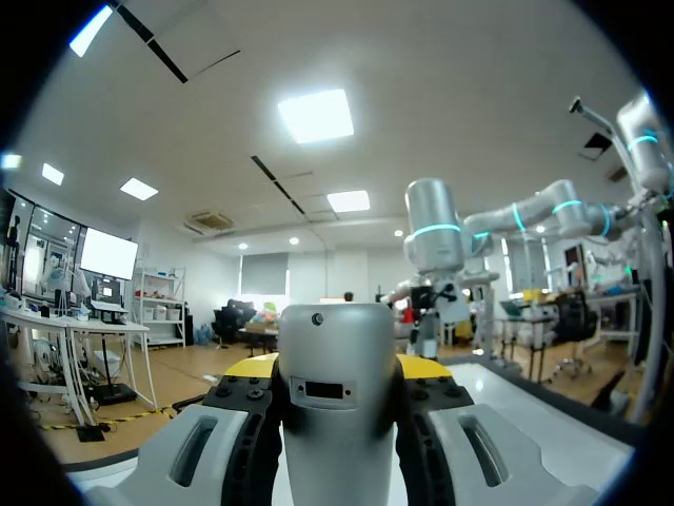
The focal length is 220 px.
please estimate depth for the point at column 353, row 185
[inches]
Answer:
120.0 inches
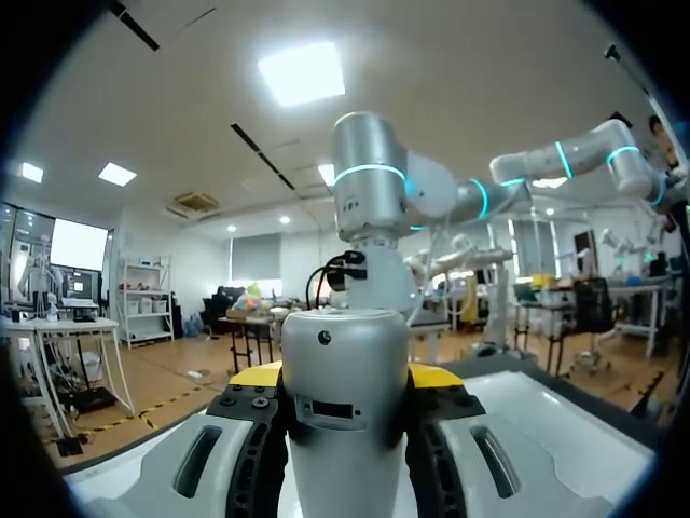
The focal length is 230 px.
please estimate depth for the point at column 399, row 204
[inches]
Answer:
10.5 inches
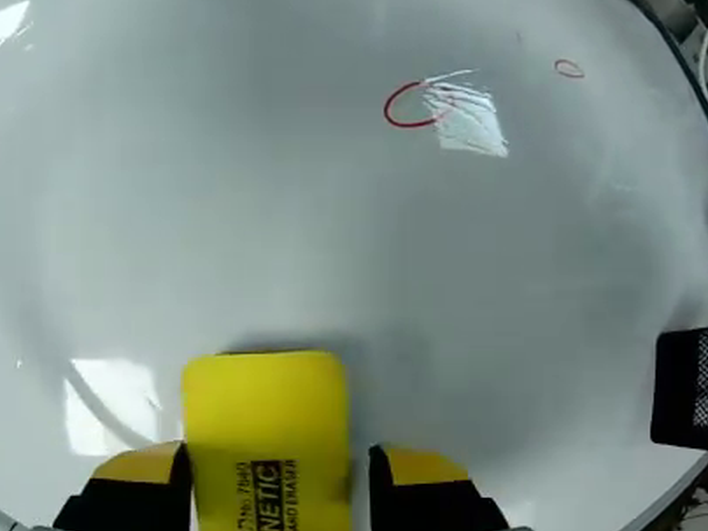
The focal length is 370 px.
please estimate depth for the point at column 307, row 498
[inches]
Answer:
3.5 inches
